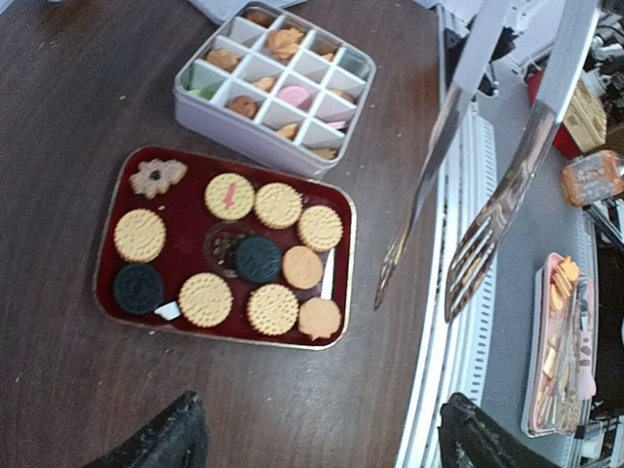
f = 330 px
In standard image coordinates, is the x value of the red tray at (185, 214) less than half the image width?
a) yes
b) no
a) yes
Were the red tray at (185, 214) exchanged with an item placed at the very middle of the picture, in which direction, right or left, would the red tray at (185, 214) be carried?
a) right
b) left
a) right
